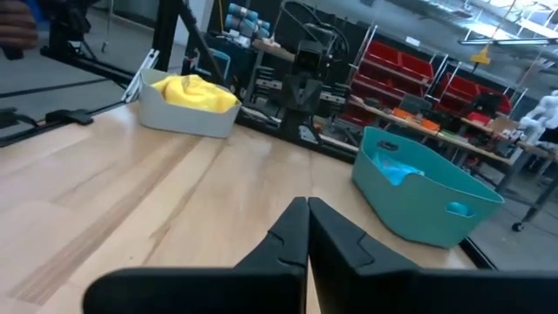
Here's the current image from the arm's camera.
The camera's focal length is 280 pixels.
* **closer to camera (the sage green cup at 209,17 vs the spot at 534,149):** Not in this picture
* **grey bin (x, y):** 186,121
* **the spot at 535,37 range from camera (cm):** 389.1
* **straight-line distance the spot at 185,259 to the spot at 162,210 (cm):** 8.1
